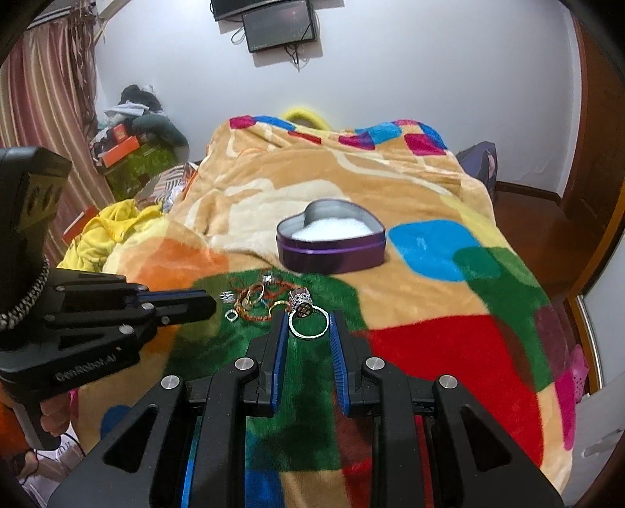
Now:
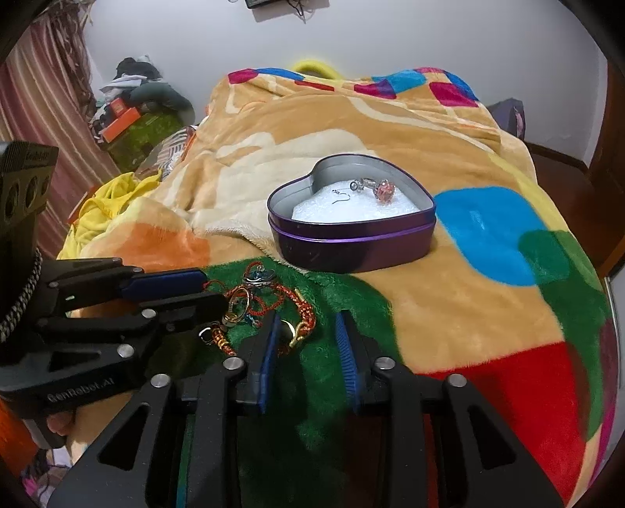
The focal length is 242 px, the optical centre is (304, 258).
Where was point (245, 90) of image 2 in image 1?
[244, 136]
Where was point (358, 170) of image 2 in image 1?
[337, 211]
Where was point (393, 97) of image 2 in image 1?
[372, 147]
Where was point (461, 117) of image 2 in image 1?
[430, 165]
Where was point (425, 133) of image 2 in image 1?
[391, 182]
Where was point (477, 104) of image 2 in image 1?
[445, 152]
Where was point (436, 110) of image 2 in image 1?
[408, 159]
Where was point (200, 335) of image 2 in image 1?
[226, 316]
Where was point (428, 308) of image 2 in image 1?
[381, 293]
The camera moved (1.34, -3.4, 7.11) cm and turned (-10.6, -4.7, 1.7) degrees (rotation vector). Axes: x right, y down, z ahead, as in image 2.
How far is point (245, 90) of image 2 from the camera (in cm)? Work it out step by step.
Same point in image 1: (244, 136)
Lens distortion: too large to triangulate
Estimated depth ≈ 50.7 cm
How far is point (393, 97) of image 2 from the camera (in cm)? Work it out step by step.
Same point in image 1: (372, 147)
Lens distortion: too large to triangulate
Estimated depth ≈ 49.8 cm
